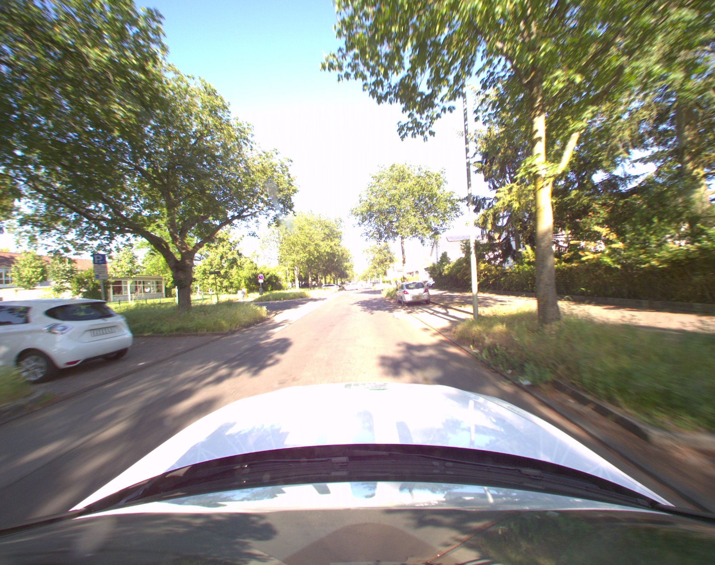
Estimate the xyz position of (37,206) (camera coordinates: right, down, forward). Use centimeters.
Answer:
(-1109, -251, 913)

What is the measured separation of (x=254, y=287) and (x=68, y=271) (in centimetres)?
2066

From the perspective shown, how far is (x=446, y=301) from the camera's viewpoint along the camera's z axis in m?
15.9

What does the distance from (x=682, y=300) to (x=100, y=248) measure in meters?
23.7

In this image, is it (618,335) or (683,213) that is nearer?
(618,335)

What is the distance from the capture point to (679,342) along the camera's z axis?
141 inches

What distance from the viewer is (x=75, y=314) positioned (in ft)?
17.8

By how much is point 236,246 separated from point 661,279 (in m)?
37.0

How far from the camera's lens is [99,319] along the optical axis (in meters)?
5.77

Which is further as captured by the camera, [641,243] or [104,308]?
[641,243]

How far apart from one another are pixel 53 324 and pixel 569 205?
1751 cm

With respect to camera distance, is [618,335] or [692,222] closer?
[618,335]

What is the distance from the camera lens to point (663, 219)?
28.8 feet

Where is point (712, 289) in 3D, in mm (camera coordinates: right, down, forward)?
(11332, 267, 8659)

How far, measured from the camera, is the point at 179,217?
9381mm

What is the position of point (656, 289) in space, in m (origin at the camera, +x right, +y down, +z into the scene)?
(9.49, 0.28, 8.64)

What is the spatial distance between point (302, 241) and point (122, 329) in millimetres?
23613

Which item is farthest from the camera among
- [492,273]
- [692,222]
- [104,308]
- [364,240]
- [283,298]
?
[283,298]

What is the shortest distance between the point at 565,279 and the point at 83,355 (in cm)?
1641

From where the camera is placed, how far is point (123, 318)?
6.37m

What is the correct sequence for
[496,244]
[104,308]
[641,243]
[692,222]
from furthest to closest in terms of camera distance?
[496,244], [641,243], [692,222], [104,308]

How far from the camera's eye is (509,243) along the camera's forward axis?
32.7 metres

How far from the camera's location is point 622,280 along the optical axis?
31.5 feet
